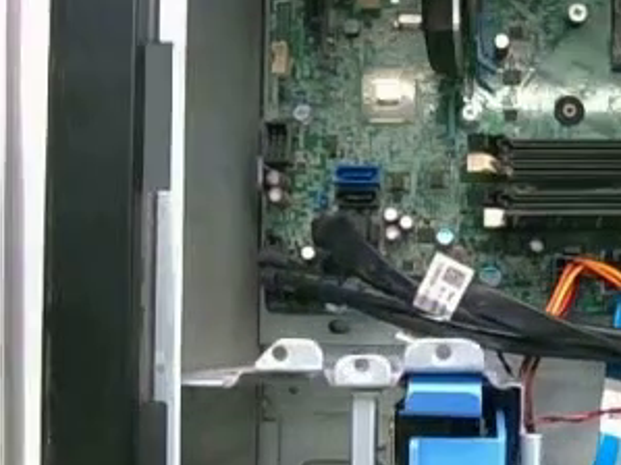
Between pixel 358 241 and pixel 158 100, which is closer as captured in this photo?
pixel 158 100

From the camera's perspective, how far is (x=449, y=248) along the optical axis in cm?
31.8

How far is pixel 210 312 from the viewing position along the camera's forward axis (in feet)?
0.858

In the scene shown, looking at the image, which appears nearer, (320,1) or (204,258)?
(204,258)

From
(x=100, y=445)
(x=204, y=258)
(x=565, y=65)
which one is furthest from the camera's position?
(x=565, y=65)

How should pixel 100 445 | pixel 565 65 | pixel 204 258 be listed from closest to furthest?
1. pixel 100 445
2. pixel 204 258
3. pixel 565 65

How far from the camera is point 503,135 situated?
307mm

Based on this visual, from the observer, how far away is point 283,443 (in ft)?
1.102

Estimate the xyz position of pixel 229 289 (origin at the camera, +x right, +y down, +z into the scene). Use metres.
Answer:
(-0.027, 0.020, 0.286)

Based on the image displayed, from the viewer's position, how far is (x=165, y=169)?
182 millimetres

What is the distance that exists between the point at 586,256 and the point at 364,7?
13.2 cm

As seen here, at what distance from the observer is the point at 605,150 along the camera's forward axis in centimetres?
30.8

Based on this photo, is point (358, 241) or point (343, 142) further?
point (343, 142)

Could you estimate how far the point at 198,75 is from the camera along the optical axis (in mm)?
255

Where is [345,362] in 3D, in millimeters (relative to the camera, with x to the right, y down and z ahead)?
(8, 28, 179)

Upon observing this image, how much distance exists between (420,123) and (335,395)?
11.4 cm

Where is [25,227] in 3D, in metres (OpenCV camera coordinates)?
(-0.120, -0.001, 0.376)

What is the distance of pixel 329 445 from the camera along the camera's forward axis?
0.333 m

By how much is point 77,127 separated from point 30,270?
0.208 meters

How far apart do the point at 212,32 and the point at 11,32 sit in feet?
0.500

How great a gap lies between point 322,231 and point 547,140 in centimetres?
9.5

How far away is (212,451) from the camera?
27.7 cm

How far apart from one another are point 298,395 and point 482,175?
11.6 cm
